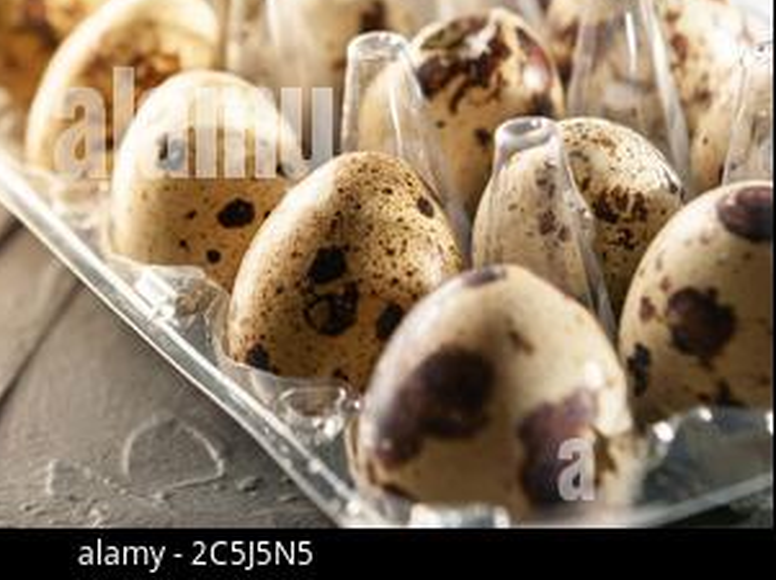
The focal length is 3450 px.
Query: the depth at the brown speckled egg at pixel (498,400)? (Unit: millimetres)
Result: 325 mm
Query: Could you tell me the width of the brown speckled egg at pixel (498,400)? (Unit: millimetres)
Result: 25 mm
